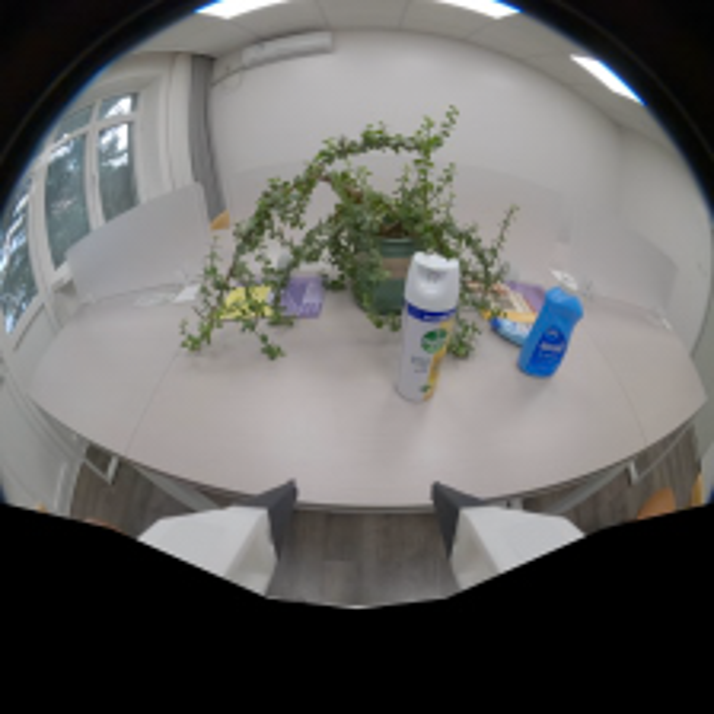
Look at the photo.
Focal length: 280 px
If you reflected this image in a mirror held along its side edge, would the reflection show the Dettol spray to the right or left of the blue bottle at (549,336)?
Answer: Right
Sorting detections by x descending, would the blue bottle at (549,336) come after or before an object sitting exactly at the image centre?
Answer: Before
